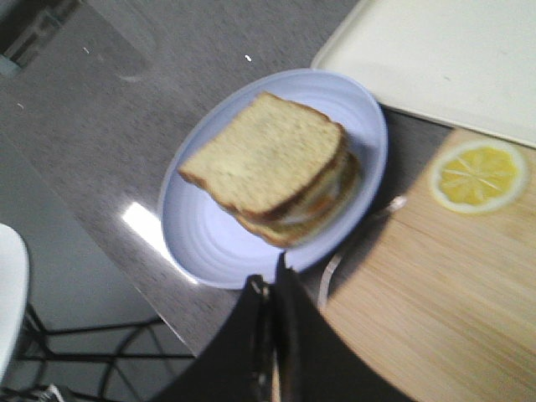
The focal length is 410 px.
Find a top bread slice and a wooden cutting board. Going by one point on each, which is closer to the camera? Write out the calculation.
Top bread slice: at (260, 167), depth ≈ 33.7 cm
Wooden cutting board: at (436, 310), depth ≈ 25.6 cm
Depths: 25.6 < 33.7
Answer: wooden cutting board
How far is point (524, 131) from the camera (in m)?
0.293
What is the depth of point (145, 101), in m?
0.573
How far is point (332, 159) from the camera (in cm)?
31.2
